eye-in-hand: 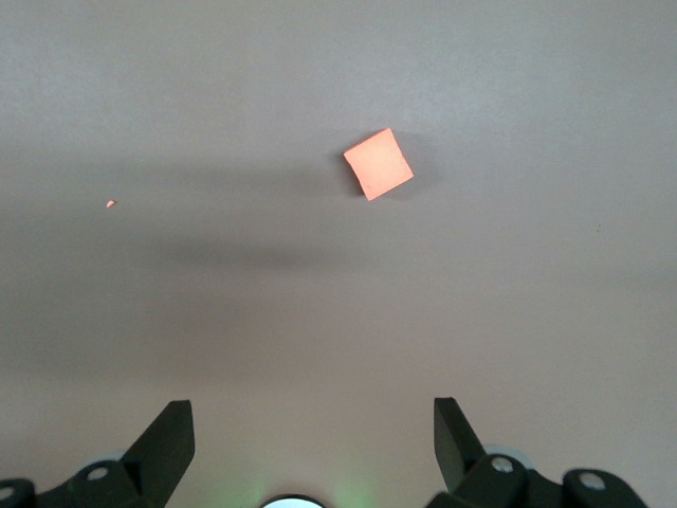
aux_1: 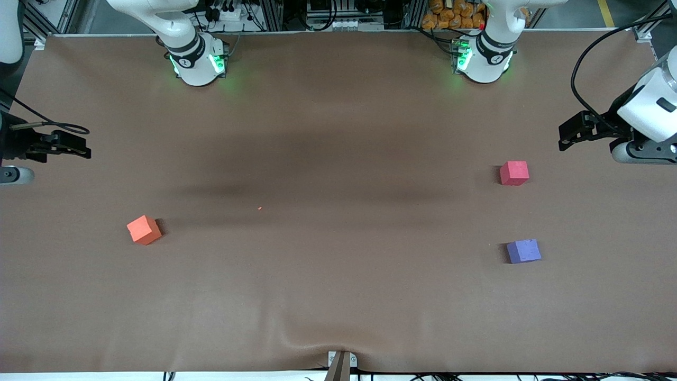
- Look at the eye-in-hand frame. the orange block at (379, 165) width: 62 millimeters
